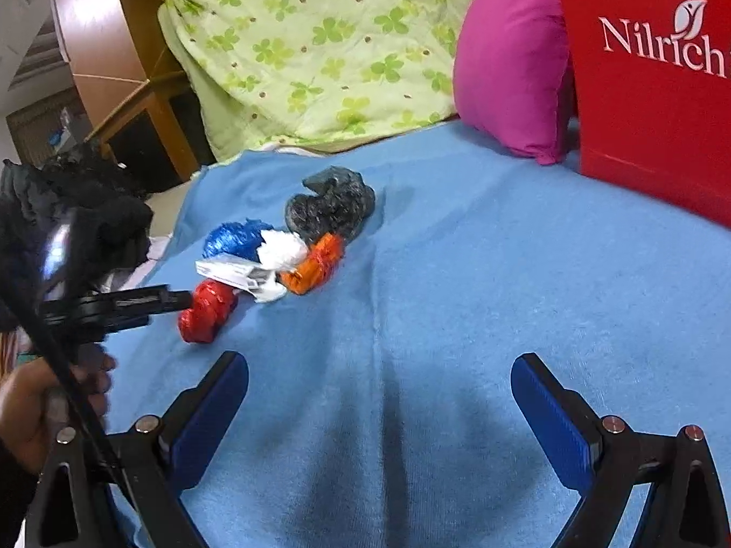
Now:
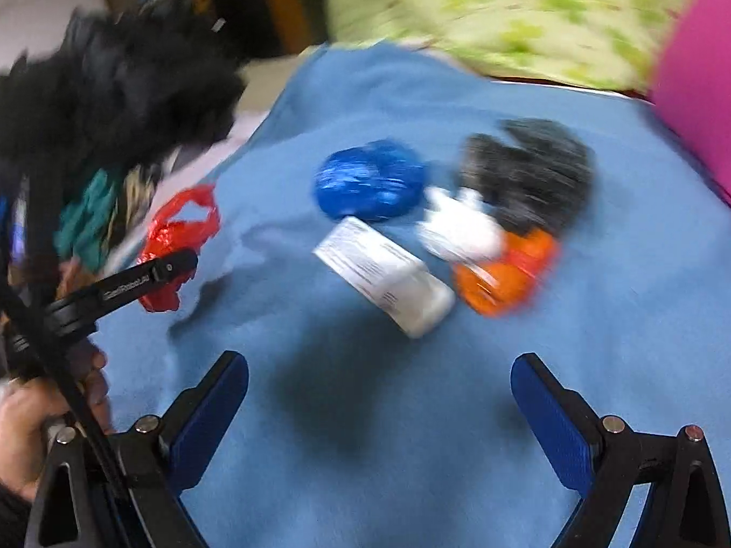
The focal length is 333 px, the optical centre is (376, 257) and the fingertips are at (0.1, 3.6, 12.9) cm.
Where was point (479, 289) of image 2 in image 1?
[293, 279]
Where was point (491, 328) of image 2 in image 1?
[305, 299]
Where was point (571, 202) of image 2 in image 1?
[354, 211]
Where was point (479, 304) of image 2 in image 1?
[293, 287]
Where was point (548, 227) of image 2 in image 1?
[338, 232]
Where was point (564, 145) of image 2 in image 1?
[343, 178]
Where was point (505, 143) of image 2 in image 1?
[309, 193]
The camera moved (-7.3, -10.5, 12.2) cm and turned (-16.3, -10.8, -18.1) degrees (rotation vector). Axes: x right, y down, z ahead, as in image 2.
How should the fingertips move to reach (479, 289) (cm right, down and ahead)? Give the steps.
Same point in image 1: (293, 279)
Lens distortion: small
Without the rotation = (293, 279) rotated by (16.3, 10.8, 18.1) degrees = (368, 168)
Parallax in y = 168 - 289 = -121 px
Pixels from centre = 168 - 257 = -89 px
Depth = (focal length * move down - pixels from centre * move ahead) / parallax = (333 * (-10.5) - (-89) * 12.2) / (-121) = (-3496.5 - (-1085.8)) / (-121) = -2410.7 / (-121) = 19.9 cm
Right of the camera ≈ 6.4 cm
Down from the camera ≈ 2.0 cm
Offset = (right, down, depth) - fingertips = (6.4, 2.0, 19.9) - (0.1, 3.6, 12.9) = (6.3, -1.6, 7.0) cm
Would closing now pinch that exact spot? no
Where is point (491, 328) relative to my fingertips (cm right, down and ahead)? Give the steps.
Same point in image 1: (305, 299)
Lens distortion: small
Without the rotation = (305, 299) rotated by (16.3, 10.8, 18.1) degrees = (373, 191)
Parallax in y = 191 - 328 = -137 px
Pixels from centre = 191 - 257 = -66 px
Depth = (focal length * move down - pixels from centre * move ahead) / parallax = (333 * (-10.5) - (-66) * 12.2) / (-137) = (-3496.5 - (-805.2)) / (-137) = -2691.3 / (-137) = 19.6 cm
Right of the camera ≈ 7.3 cm
Down from the camera ≈ 4.5 cm
Offset = (right, down, depth) - fingertips = (7.3, 4.5, 19.6) - (0.1, 3.6, 12.9) = (7.2, 0.9, 6.7) cm
Would closing now pinch that exact spot? no
